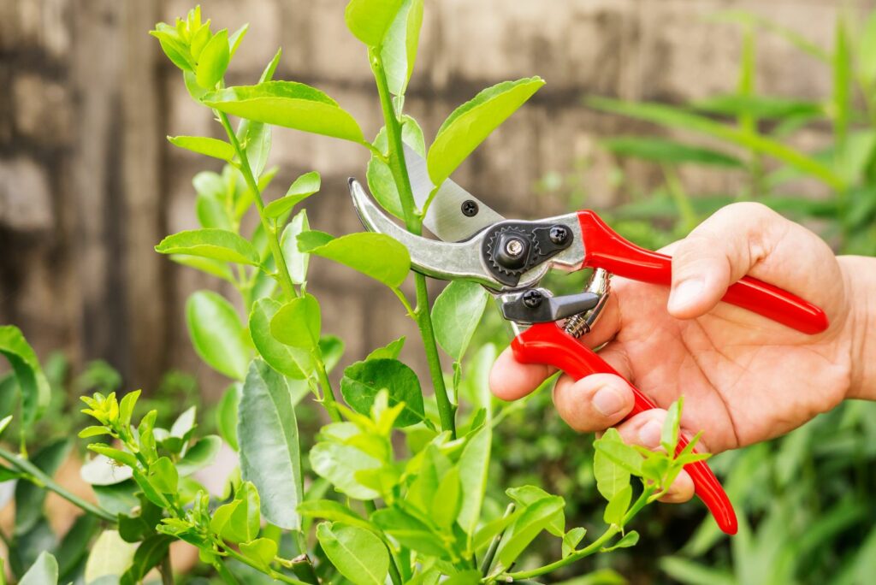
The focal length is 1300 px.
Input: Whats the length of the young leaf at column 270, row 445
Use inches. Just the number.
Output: 2.4
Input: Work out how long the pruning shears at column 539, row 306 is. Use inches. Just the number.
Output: 8.4
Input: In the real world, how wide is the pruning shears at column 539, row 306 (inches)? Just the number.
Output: 2.8
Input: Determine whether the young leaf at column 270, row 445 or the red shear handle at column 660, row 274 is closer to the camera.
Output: young leaf
